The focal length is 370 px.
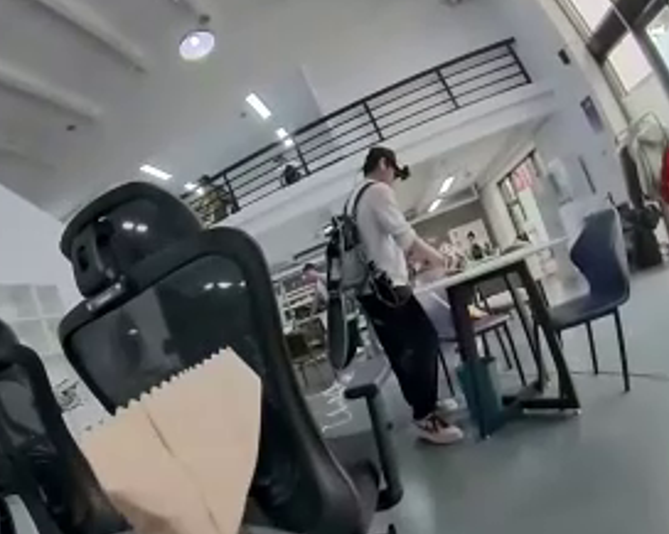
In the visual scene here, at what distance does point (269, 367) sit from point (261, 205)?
556.7 cm

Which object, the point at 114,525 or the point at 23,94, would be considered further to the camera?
the point at 23,94

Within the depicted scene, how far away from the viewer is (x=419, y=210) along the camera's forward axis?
21.846 feet

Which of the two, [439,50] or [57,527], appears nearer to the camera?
[57,527]

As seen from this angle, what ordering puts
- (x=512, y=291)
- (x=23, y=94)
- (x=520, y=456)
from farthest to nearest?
(x=23, y=94), (x=512, y=291), (x=520, y=456)

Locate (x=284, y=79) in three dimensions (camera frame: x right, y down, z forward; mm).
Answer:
(-648, -2920, 5711)

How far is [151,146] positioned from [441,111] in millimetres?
4608

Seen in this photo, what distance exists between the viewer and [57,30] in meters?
4.14

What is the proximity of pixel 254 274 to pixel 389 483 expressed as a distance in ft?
1.89

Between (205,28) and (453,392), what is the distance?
5979 mm

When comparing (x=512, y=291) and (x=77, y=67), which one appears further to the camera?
(x=77, y=67)

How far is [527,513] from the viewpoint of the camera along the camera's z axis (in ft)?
3.46

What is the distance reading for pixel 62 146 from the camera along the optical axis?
18.980 ft

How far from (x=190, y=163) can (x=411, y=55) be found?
384.6 centimetres

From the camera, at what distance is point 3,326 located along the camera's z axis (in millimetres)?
664

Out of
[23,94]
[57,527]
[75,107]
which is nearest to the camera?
[57,527]

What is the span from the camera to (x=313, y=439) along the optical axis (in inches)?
24.35

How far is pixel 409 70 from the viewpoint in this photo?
5.58 m

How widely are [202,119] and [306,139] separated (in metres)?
1.70

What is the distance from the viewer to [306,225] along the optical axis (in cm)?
603.4

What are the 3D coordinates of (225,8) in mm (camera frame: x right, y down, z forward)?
(-1395, -4060, 5237)

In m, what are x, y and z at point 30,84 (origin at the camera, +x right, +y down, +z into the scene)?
(-4.282, -3.090, 4.314)

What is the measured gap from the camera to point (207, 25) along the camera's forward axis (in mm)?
5294
